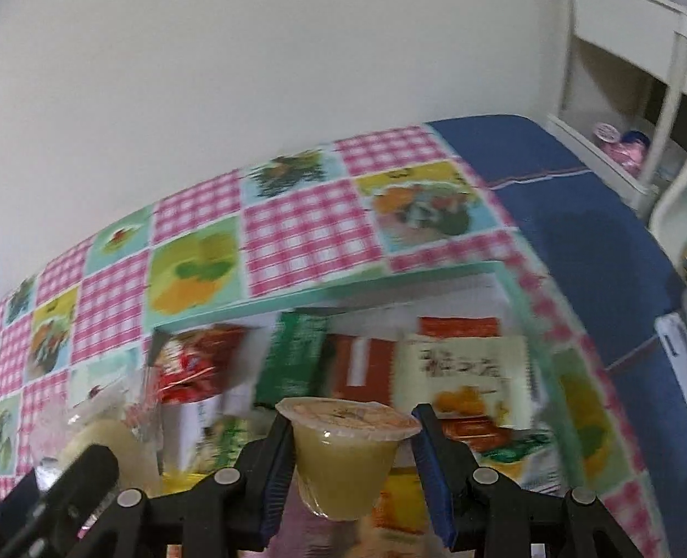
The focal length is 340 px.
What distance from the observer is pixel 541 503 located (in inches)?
2.35

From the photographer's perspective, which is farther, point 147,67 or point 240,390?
point 147,67

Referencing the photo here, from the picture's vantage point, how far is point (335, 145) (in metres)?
0.415

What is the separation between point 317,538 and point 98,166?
0.479 metres

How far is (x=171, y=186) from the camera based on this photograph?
406 millimetres

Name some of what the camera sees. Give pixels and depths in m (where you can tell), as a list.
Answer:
- sealed yellow jelly cup (345, 457): 0.089 m
- stand (681, 376)
- blue cover (592, 223): 0.291 m

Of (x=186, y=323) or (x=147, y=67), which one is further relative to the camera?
(x=147, y=67)

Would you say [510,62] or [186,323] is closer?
[186,323]

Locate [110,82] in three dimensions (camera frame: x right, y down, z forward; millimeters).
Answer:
(-279, -251, 285)

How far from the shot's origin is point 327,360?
0.220 meters

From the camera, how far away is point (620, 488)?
0.465 feet

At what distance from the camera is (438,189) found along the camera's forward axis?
33.7cm

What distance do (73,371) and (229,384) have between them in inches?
8.67

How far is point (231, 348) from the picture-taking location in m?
0.247

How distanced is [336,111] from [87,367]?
0.424 meters

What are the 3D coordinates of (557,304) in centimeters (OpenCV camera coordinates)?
(17.8, 1.6, 24.2)

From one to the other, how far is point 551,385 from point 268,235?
28.0 centimetres

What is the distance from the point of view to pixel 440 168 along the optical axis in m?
0.361
